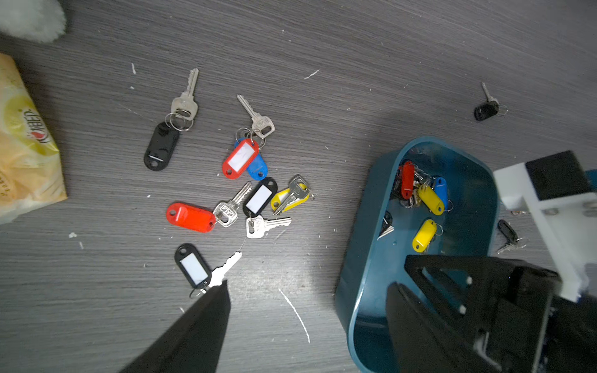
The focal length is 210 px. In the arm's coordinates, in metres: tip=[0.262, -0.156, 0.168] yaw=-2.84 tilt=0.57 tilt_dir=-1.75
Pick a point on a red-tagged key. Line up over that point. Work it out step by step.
Red-tagged key: at (187, 216)
Spot straight below the gripper: (264, 231)
Gap right in the picture: about -0.081 m
Gap up in the picture: about 0.020 m
Picture right, in the arm's axes = (cos(yaw), sin(yaw)) = (cos(-2.84), sin(-2.84)) = (-0.955, -0.297)
Picture up, in the arm's axes = (-sin(yaw), cos(yaw)) = (0.297, -0.955)
Move = gap right * picture right + gap up * picture up = -0.081 * (-0.955, -0.297) + 0.020 * (0.297, -0.955) = (0.083, 0.005) m
Goal = tip + move = (0.262, -0.156) + (0.083, 0.005) = (0.345, -0.151) m
Distance to move = sqrt(0.083^2 + 0.005^2) = 0.083 m
Lined up before moving (within 0.02 m)? 0.083 >= 0.02, so no
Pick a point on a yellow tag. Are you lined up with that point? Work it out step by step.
Yellow tag: at (428, 196)
Spot straight below the gripper: (264, 231)
Gap right in the picture: about 0.217 m
Gap up in the picture: about 0.036 m
Picture right, in the arm's axes = (cos(yaw), sin(yaw)) = (cos(-2.84), sin(-2.84)) = (-0.955, -0.297)
Picture up, in the arm's axes = (-sin(yaw), cos(yaw)) = (0.297, -0.955)
Move = gap right * picture right + gap up * picture up = 0.217 * (-0.955, -0.297) + 0.036 * (0.297, -0.955) = (-0.197, -0.099) m
Goal = tip + move = (0.262, -0.156) + (-0.197, -0.099) = (0.065, -0.255) m
Distance to move = sqrt((-0.197)^2 + (-0.099)^2) = 0.220 m
Lined up (within 0.02 m)? 0.220 >= 0.02, so no
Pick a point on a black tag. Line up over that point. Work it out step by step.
Black tag: at (162, 143)
Spot straight below the gripper: (264, 231)
Gap right in the picture: about -0.104 m
Gap up in the picture: about 0.091 m
Picture right, in the arm's axes = (cos(yaw), sin(yaw)) = (cos(-2.84), sin(-2.84)) = (-0.955, -0.297)
Picture up, in the arm's axes = (-sin(yaw), cos(yaw)) = (0.297, -0.955)
Move = gap right * picture right + gap up * picture up = -0.104 * (-0.955, -0.297) + 0.091 * (0.297, -0.955) = (0.126, -0.056) m
Goal = tip + move = (0.262, -0.156) + (0.126, -0.056) = (0.388, -0.212) m
Distance to move = sqrt(0.126^2 + (-0.056)^2) = 0.138 m
Lined up before moving (within 0.02 m)? 0.138 >= 0.02, so no
